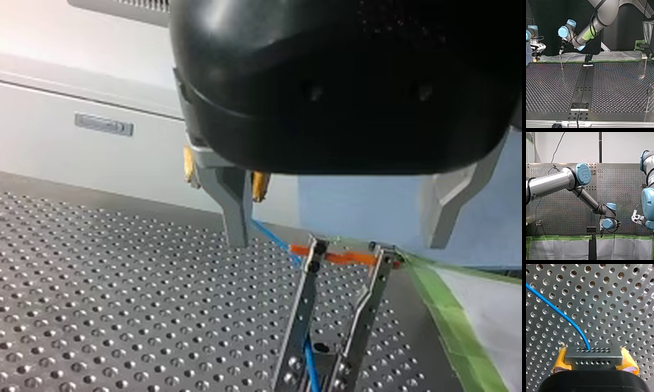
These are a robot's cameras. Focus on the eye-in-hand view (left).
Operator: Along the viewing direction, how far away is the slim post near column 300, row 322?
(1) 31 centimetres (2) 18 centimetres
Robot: 2
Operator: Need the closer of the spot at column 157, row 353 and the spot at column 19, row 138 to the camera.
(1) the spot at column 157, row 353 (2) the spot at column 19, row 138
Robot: 1
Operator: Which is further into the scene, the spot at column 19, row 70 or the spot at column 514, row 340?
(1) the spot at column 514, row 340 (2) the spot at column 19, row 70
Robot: 2
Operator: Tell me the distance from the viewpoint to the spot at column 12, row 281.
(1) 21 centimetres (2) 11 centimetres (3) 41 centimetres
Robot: 3
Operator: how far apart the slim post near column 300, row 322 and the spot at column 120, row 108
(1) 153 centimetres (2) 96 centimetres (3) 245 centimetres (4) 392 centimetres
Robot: 2
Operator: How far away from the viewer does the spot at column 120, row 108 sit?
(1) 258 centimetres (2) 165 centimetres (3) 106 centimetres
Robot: 3
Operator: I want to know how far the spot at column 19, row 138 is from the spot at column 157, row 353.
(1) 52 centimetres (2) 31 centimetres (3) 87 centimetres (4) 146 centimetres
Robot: 3
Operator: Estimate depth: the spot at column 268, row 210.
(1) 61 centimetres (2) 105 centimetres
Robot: 2
